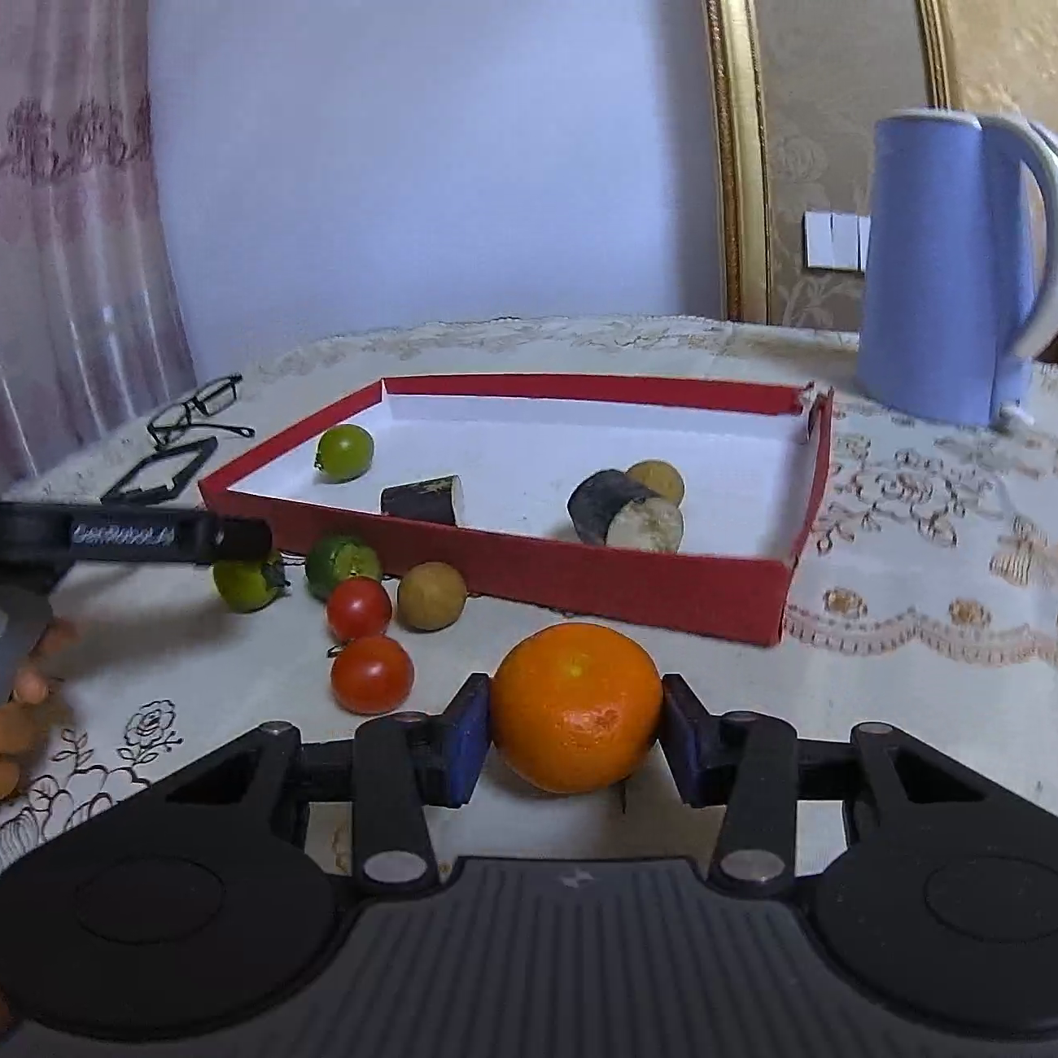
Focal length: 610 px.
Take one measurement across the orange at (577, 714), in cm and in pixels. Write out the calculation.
Real size ~ 3.8 cm
Endpoints: (577, 622), (577, 794)
Size in the image = 794 - 622 = 172 px
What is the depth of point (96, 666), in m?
0.22
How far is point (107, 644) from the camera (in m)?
0.23
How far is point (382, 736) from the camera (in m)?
0.09
